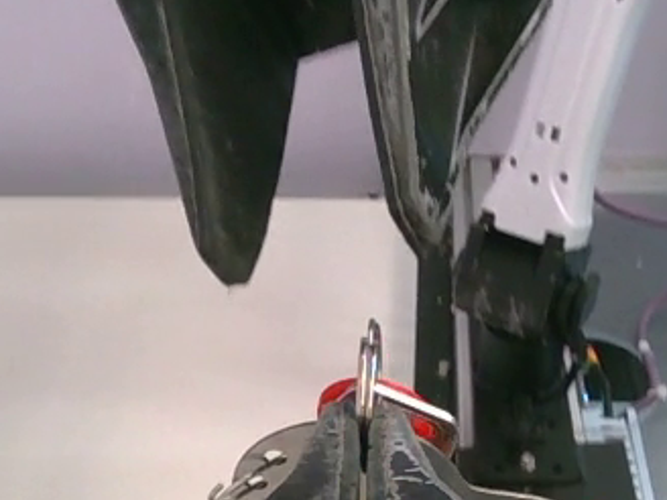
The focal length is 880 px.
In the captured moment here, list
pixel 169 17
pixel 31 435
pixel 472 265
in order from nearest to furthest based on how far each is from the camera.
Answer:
pixel 169 17
pixel 472 265
pixel 31 435

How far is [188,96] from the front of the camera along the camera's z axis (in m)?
0.170

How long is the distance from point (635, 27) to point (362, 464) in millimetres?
458

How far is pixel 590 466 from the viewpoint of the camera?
586 mm

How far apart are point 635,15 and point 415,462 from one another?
454 mm

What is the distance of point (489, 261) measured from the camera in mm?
558

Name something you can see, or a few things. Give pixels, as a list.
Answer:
- keyring (371, 370)
- keys (240, 492)

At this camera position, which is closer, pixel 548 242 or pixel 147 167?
pixel 548 242

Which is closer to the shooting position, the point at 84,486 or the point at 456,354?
the point at 84,486

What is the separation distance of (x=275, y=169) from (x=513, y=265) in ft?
1.247

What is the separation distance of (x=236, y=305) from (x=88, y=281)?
14.1 cm

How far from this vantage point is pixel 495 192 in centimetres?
55.1

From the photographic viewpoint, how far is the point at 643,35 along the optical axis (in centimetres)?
80.0

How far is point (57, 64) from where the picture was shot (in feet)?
2.851

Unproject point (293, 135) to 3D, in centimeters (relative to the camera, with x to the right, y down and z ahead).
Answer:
(-3.8, -11.3, 88.9)

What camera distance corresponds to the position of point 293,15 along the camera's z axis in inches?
8.52

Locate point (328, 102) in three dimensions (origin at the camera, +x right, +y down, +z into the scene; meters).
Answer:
(-0.004, -0.142, 0.866)

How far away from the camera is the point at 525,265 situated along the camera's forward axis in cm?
54.6
